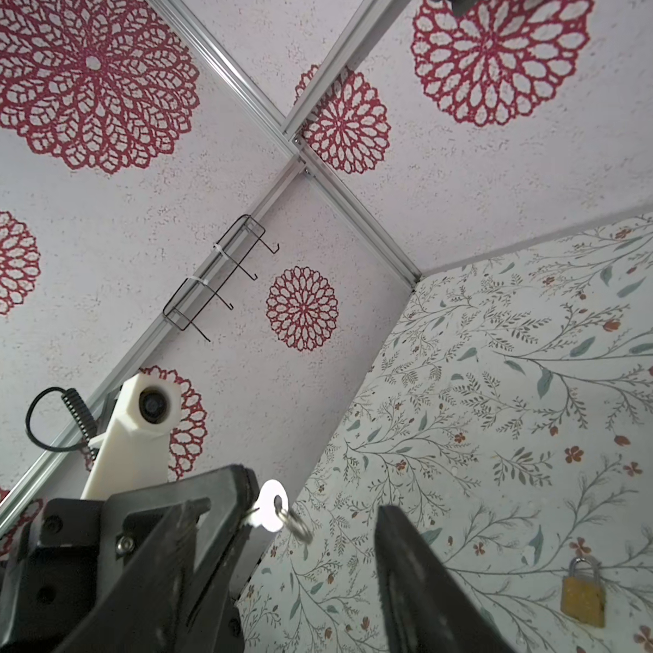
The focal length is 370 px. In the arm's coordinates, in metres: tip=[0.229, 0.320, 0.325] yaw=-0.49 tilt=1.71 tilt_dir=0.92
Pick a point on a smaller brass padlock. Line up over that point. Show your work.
Smaller brass padlock: at (581, 592)
Where the gripper would land: below the picture
Gap right in the picture ≈ 0.013 m
Gap up in the picture ≈ 0.134 m
Picture right, in the arm's axes = (cos(yaw), sin(yaw)) = (cos(-0.49), sin(-0.49)) = (0.882, -0.471)
Picture up, in the arm's axes = (-sin(yaw), cos(yaw)) = (0.471, 0.882)
Move = gap right · picture right + gap up · picture up = 0.013 · (0.882, -0.471) + 0.134 · (0.471, 0.882) = (0.075, 0.112) m
Goal = tip + move = (0.229, 0.320) + (0.075, 0.112) = (0.304, 0.432) m
Length of the move = √(0.075² + 0.112²) = 0.135 m
Lined up already (within 0.02 m)? 0.135 ≥ 0.02, so no
